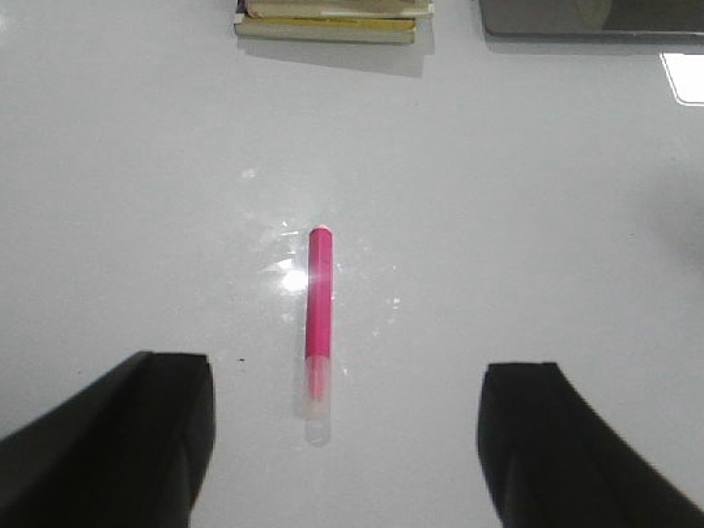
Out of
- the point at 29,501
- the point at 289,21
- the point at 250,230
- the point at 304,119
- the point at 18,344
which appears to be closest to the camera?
the point at 29,501

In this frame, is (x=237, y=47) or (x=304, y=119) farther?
(x=237, y=47)

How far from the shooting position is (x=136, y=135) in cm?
48.9

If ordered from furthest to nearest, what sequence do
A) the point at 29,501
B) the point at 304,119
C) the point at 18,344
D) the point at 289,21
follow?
the point at 289,21 > the point at 304,119 > the point at 18,344 > the point at 29,501

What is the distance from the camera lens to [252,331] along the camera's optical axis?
0.406 m

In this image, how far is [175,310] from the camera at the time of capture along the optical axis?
1.351ft

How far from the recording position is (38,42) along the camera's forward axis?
1.764 feet

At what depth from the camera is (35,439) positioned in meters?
0.082

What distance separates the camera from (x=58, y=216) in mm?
448

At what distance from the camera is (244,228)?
0.446 meters

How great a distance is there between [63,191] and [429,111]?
28.0 centimetres

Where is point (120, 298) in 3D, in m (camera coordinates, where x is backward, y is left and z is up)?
(-0.415, 0.149, -0.022)

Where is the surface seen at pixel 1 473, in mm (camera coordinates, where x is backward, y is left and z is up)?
(-75, 40, -24)

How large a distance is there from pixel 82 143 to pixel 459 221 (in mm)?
286

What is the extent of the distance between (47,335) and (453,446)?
257 millimetres

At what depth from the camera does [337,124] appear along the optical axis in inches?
19.65

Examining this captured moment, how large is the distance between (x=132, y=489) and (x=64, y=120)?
0.476 meters

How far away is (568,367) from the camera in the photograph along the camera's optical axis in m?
0.399

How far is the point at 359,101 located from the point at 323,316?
0.200m

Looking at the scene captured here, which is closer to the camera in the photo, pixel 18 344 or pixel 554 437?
pixel 554 437

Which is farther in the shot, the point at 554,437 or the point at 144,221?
the point at 144,221

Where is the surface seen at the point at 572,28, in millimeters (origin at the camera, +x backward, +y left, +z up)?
(-549, -189, 202)

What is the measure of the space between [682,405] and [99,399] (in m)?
0.382
